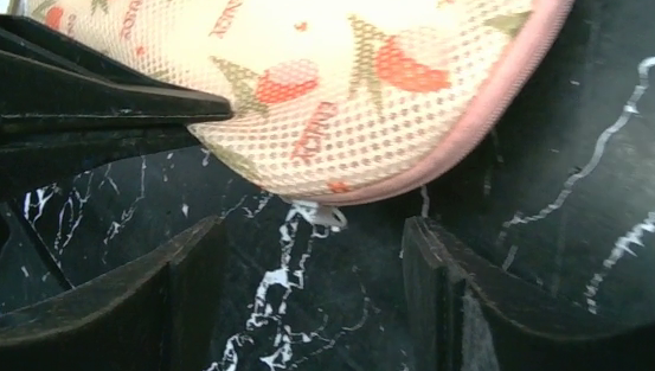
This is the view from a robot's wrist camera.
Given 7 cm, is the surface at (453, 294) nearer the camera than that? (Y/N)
N
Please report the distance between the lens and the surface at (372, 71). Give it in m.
Looks like 0.158 m.
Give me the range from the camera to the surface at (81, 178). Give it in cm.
34.2 cm.
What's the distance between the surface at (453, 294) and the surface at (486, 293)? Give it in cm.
approx 0.6 cm
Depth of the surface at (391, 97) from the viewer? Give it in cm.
It's roughly 14.8 cm from the lens.
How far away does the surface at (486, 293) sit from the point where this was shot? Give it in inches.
It's 3.4 in away.
